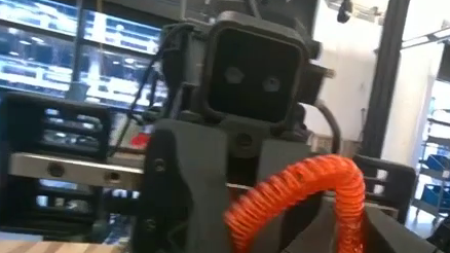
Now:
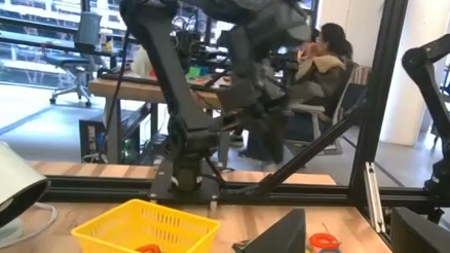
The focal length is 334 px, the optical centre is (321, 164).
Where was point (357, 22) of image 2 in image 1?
[339, 100]
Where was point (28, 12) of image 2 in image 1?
[18, 80]
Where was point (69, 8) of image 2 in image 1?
[59, 78]
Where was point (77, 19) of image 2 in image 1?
[66, 87]
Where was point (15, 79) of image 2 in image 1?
out of view
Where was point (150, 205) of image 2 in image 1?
out of view
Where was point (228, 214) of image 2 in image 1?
out of view
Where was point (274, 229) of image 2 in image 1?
on the gripper
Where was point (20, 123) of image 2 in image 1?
out of view
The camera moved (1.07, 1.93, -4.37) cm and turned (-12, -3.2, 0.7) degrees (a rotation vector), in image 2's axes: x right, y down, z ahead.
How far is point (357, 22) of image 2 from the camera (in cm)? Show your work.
In image 1: (339, 100)
Lens distortion: small
With the camera's turn undone = (339, 100) rotated by (12, 3.2, -0.7) degrees = (358, 22)
Disparity in x = 358 − 357 = 1 px, too small to triangulate
Estimated depth ≈ 408.9 cm
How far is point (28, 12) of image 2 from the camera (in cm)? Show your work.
In image 1: (18, 80)
Lens distortion: too large to triangulate
Estimated depth ≈ 334.7 cm
